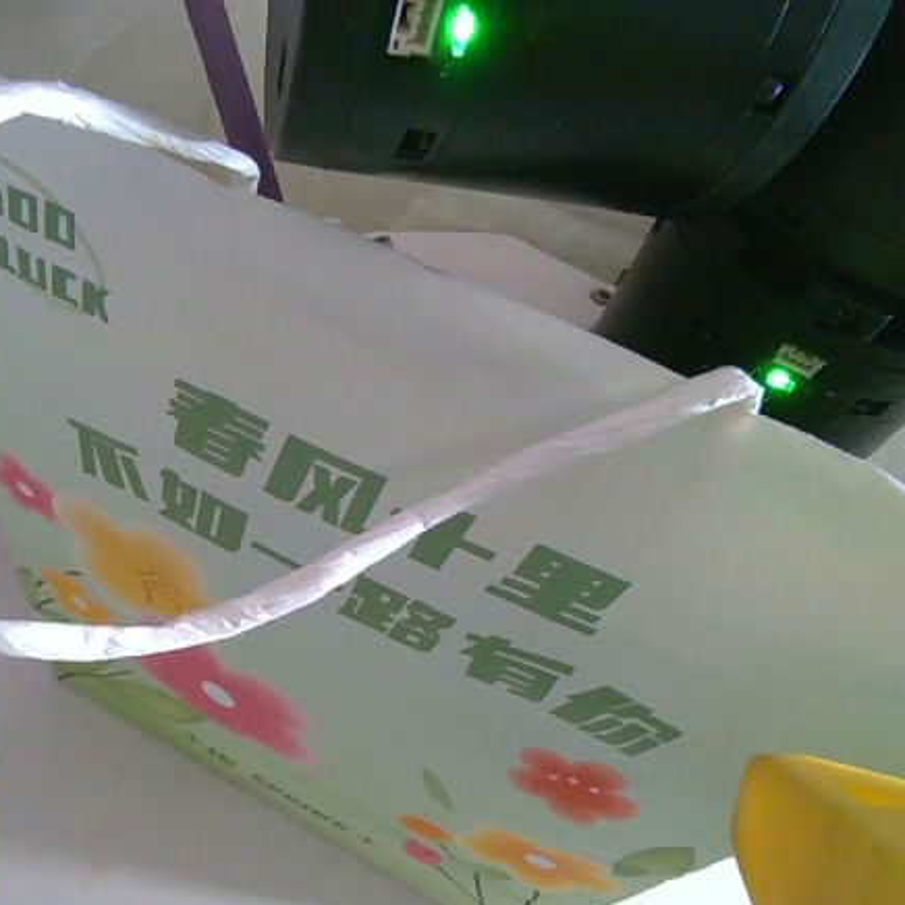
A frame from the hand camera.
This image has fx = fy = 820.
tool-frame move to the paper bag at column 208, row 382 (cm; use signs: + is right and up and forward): -2.5, 2.9, 6.5
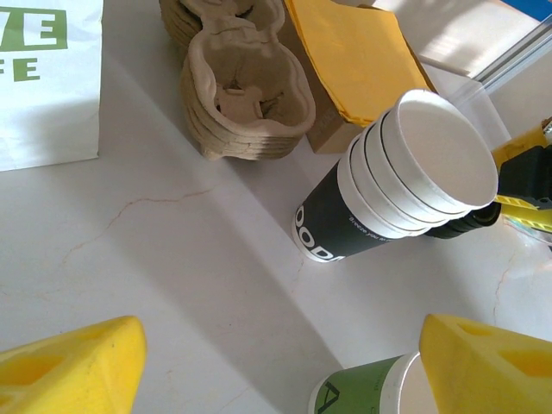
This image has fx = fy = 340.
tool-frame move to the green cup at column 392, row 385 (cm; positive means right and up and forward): 6.2, -9.7, 5.5
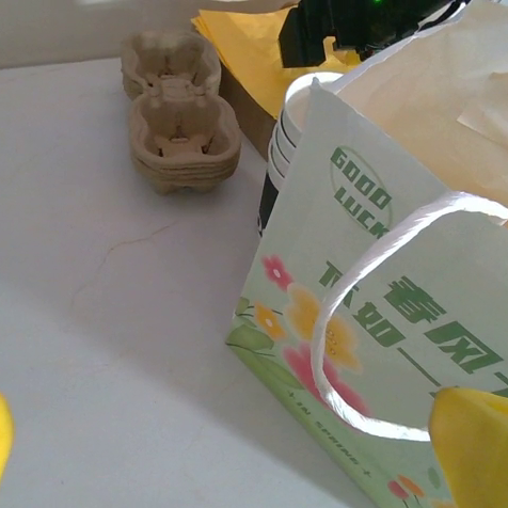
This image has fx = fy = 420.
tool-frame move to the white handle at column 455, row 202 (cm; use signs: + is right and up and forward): 5.4, 4.2, 2.3
